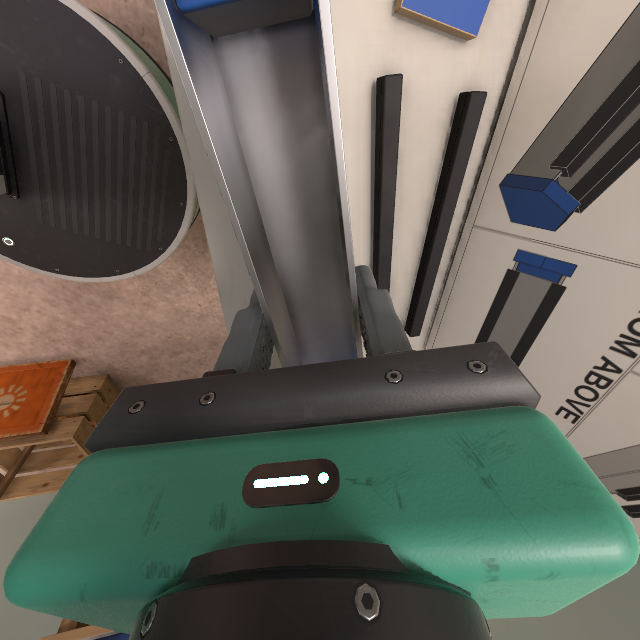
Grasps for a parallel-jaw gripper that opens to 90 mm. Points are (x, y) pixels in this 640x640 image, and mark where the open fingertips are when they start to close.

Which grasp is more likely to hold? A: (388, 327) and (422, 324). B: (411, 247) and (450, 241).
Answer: B

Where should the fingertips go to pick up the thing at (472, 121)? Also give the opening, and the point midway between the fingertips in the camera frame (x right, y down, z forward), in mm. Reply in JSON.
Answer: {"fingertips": [[414, 241], [449, 239]], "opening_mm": 33, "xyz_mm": [97, -69, 241]}

